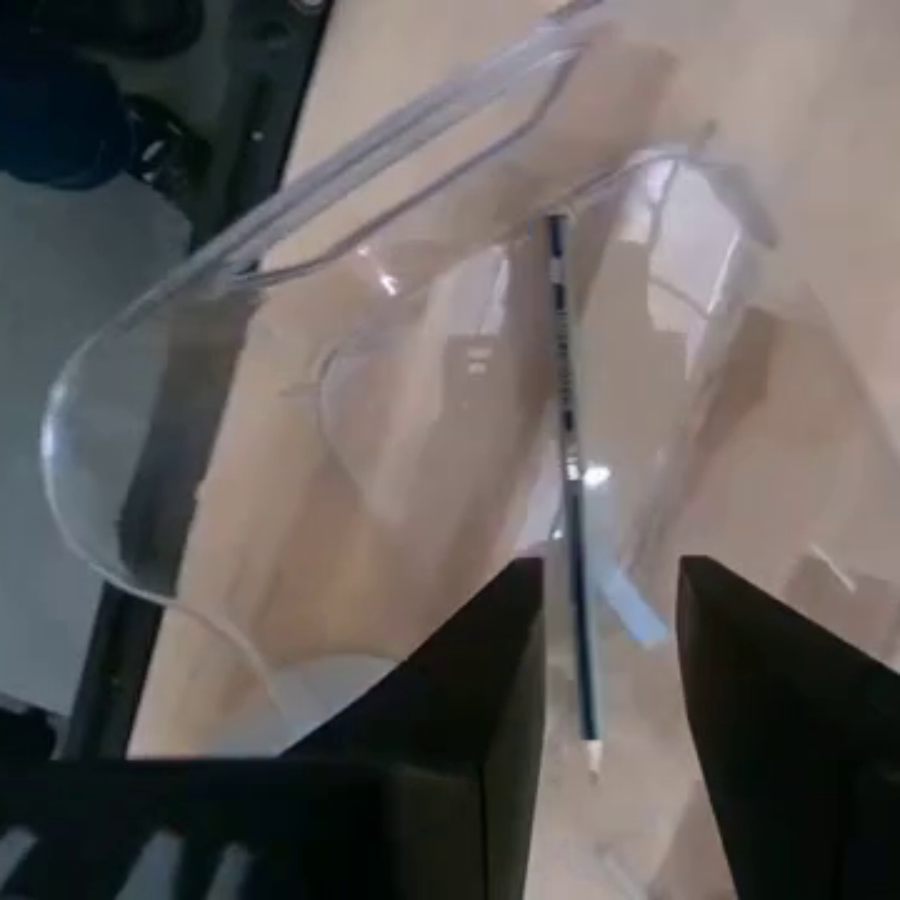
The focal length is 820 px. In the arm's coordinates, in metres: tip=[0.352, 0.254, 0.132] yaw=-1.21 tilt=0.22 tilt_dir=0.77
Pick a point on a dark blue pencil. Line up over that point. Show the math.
Dark blue pencil: at (571, 476)
Spot straight below the gripper: (619, 440)
Offset right in the image ≈ -0.014 m
Offset up in the image ≈ -0.012 m
Image right, in the arm's axes = (cos(yaw), sin(yaw)) = (cos(-1.21), sin(-1.21)) = (0.353, -0.936)
Image up, in the arm's axes = (-sin(yaw), cos(yaw)) = (0.936, 0.353)
Move = offset right · image right + offset up · image up = -0.014 · (0.353, -0.936) + (-0.012) · (0.936, 0.353) = (-0.016, 0.009) m
Goal = tip + move = (0.352, 0.254) + (-0.016, 0.009) = (0.336, 0.263) m
Length of the move = √((-0.016)² + 0.009²) = 0.018 m
Lined up to begin with (within 0.02 m)? 0.018 < 0.02, so yes
